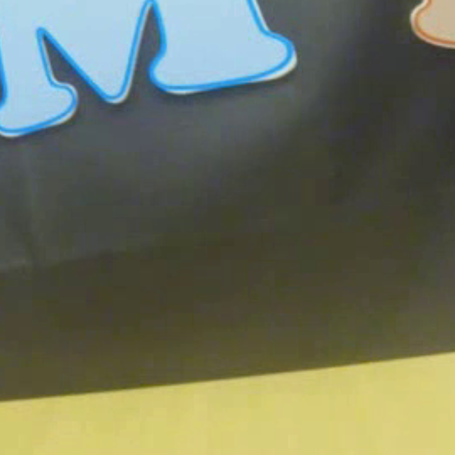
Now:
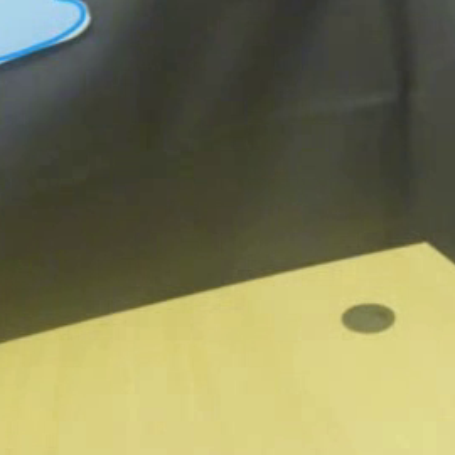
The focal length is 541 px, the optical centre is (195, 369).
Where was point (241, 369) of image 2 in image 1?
[408, 453]
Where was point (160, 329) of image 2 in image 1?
[319, 396]
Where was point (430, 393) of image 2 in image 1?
out of view
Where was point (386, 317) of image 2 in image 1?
out of view
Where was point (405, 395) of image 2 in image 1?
out of view
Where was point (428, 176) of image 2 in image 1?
out of view
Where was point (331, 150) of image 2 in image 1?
out of view
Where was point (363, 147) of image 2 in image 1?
out of view
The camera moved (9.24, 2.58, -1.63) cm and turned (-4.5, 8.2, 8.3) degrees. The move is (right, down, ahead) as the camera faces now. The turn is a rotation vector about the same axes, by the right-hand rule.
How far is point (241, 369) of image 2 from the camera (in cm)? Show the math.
Match in image 1: (408, 453)
Lens distortion: too large to triangulate
Estimated depth ≈ 51.8 cm
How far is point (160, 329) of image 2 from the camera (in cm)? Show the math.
Match in image 1: (319, 396)
Lens distortion: too large to triangulate
Estimated depth ≈ 62.4 cm
